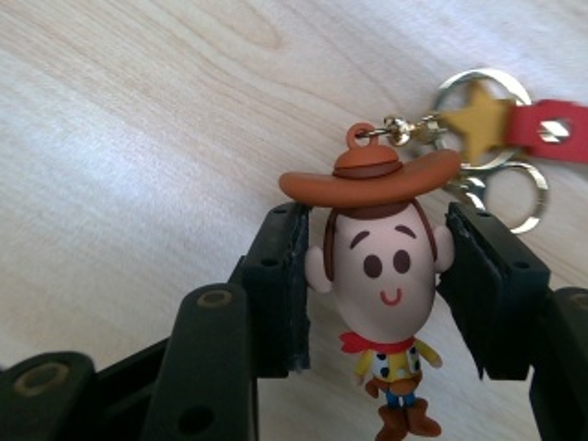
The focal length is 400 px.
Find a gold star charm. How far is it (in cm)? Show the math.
Location: (476, 122)
Opposite edges: (464, 107), (504, 145)
Apparent size = sqrt((504 - 464)^2 + (145 - 107)^2) = 55 px
True size: about 1.7 cm
Distance = focal length * true size / apparent size = 400 * 1.7 / 55 = 12.4 cm
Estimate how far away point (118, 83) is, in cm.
11.9
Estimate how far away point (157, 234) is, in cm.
12.6
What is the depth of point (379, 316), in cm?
8.4
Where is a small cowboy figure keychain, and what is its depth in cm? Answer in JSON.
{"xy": [384, 254], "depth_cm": 8.3}
